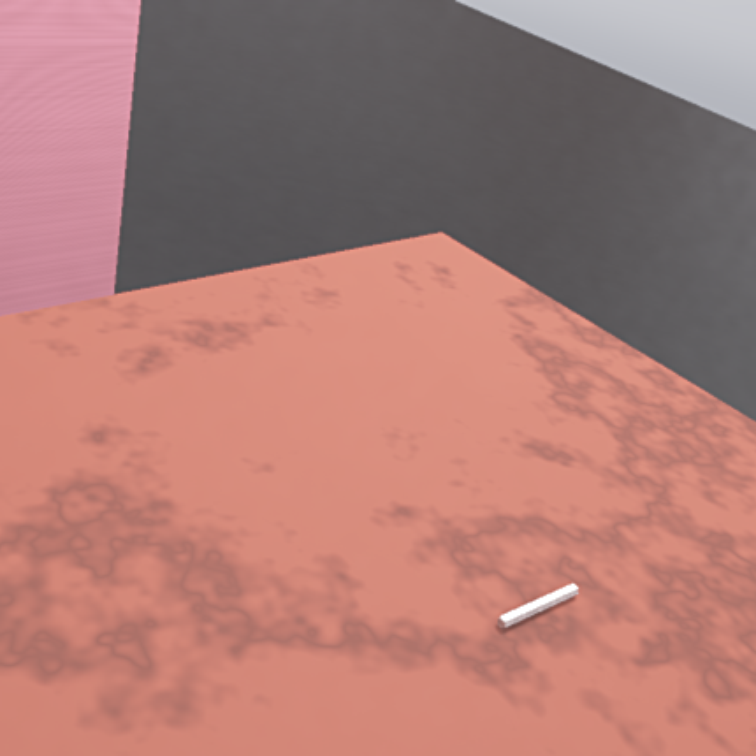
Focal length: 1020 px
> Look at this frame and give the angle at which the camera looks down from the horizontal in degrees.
30
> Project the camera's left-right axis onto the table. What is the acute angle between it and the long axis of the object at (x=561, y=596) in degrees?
38
